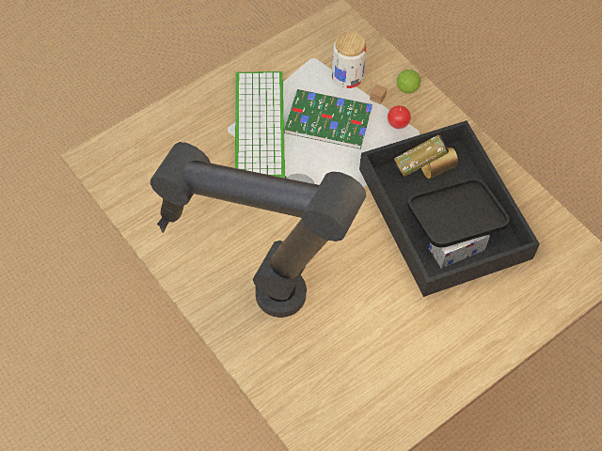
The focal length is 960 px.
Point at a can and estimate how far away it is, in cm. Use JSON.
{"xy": [420, 155], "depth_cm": 240.2}
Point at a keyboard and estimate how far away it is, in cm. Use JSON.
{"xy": [260, 122], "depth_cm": 257.9}
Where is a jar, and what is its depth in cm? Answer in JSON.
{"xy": [349, 59], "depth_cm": 255.3}
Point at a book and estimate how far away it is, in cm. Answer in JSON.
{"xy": [328, 118], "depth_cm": 258.7}
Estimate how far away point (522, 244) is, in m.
2.398
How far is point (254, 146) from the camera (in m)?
2.535
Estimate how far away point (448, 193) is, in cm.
241.5
